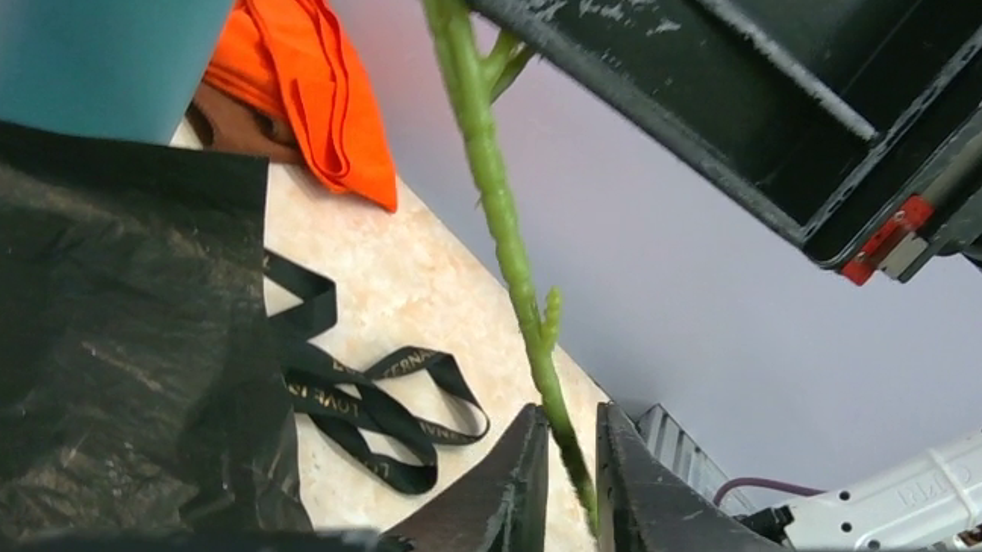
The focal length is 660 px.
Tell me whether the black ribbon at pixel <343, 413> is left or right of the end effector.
Left, no doubt.
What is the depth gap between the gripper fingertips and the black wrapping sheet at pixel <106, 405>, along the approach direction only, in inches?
About 4 in along the axis.
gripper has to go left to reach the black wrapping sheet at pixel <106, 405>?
yes
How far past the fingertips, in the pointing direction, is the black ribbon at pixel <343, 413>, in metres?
Still 0.15 m.
